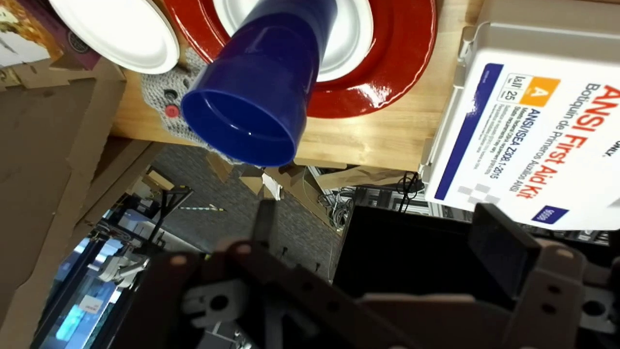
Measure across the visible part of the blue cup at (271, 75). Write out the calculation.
Physical size: about 7.2 cm
Endpoints: (215, 60), (313, 87)
Size in pixels = sqrt((313 - 215)^2 + (87 - 60)^2) = 102 px
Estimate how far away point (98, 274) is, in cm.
401.7
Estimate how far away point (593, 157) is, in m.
0.275
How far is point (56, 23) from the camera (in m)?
0.439
